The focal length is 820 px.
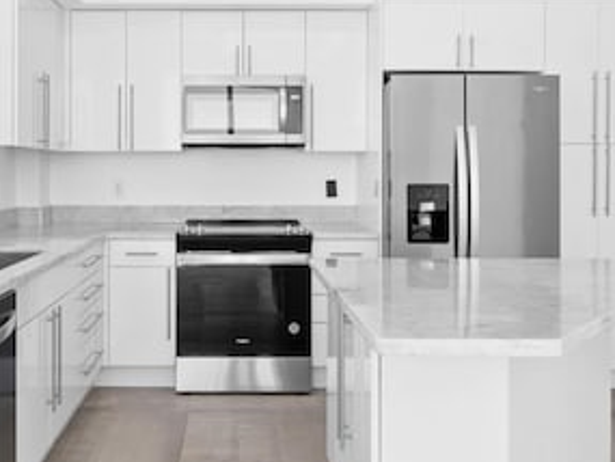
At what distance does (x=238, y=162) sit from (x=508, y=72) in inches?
67.6

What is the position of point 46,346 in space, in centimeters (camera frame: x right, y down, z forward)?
(-103, 45, 323)

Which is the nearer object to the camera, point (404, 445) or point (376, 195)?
point (404, 445)

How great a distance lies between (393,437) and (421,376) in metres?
0.16

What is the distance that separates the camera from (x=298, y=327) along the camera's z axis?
14.8ft

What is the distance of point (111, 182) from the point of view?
5063 mm

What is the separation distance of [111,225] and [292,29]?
5.29 ft

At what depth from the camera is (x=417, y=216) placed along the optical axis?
14.4 feet

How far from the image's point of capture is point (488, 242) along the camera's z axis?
4.41 meters

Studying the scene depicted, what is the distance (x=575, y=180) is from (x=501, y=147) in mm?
476

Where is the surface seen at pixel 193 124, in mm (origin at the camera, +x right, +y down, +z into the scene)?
(-660, -617, 4674)

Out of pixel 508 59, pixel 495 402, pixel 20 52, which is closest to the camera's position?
pixel 495 402

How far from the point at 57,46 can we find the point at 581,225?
120 inches

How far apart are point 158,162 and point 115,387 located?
1382mm

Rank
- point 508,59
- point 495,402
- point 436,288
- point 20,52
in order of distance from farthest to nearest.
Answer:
point 508,59
point 20,52
point 436,288
point 495,402

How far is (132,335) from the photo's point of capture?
4559 millimetres

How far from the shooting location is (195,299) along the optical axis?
14.7 feet

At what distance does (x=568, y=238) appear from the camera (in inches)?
180

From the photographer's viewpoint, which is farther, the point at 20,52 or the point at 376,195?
the point at 376,195

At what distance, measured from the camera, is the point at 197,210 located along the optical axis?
513cm

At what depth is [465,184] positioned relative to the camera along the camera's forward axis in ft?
14.2

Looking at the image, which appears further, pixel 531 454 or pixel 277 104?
pixel 277 104

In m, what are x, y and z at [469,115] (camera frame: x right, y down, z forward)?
(0.84, -0.61, 4.34)
